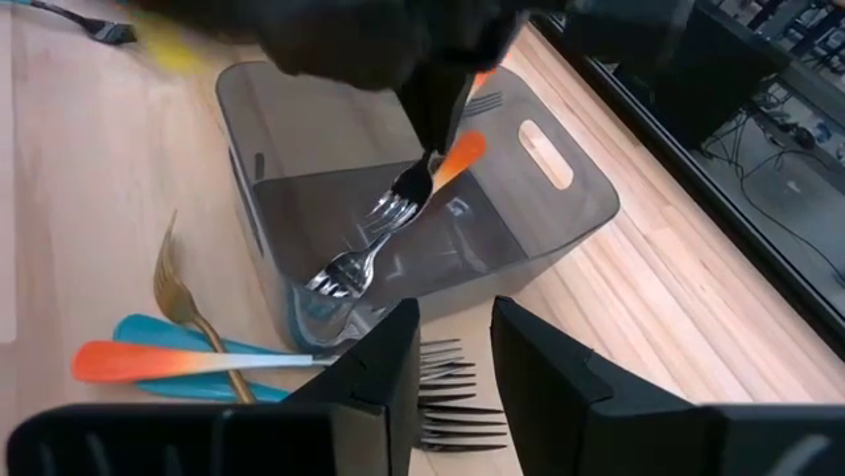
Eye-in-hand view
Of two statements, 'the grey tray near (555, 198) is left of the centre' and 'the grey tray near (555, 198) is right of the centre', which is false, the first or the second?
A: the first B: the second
A
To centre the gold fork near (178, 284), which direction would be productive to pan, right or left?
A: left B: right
A
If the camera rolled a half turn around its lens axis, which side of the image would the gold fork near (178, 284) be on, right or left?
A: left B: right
B
